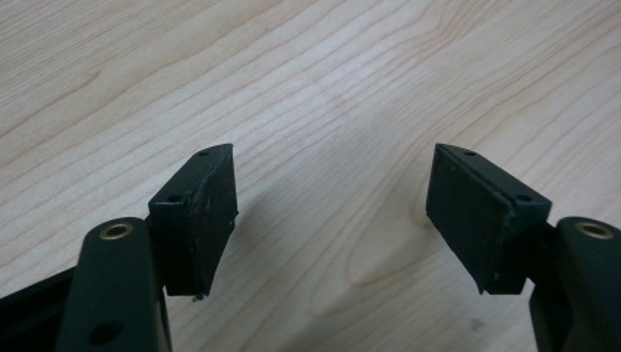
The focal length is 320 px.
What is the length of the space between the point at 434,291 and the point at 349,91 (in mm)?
79

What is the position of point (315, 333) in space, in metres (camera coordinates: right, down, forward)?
(0.002, 0.049, 0.099)

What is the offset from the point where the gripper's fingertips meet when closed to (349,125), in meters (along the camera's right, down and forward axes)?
(0.005, -0.022, 0.011)

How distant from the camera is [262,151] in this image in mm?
120

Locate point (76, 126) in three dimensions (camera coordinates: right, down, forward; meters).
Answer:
(-0.094, -0.020, 0.127)

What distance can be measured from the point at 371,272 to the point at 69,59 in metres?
0.16

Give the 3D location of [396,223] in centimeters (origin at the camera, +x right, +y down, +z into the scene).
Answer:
(2.9, 1.6, 10.9)

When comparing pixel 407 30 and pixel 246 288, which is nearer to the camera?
pixel 246 288

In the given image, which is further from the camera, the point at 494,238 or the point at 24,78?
the point at 24,78

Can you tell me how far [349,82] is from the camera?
13.0cm

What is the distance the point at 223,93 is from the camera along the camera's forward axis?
0.13 metres

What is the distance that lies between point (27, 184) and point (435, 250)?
0.496ft

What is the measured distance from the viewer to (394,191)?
0.371 feet

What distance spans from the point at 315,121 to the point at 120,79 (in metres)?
0.09

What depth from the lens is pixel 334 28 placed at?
14.0 centimetres

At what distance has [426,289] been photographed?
102 millimetres

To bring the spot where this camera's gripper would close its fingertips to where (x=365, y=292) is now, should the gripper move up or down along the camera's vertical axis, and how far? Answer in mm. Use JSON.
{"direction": "down", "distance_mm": 35}

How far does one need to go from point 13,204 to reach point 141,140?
5.0cm

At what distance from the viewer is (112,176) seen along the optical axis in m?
0.12

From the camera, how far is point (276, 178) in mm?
117

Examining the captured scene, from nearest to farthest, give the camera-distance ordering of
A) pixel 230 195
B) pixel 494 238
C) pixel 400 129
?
pixel 494 238
pixel 230 195
pixel 400 129

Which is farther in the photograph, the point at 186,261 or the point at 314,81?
the point at 314,81

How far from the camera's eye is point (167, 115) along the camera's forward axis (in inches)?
5.03

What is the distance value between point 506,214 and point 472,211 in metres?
0.01

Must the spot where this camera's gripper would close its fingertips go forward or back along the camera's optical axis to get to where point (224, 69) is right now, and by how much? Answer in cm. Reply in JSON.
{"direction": "forward", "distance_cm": 2.3}

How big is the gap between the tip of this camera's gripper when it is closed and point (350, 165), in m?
0.01

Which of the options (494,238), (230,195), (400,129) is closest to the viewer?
(494,238)
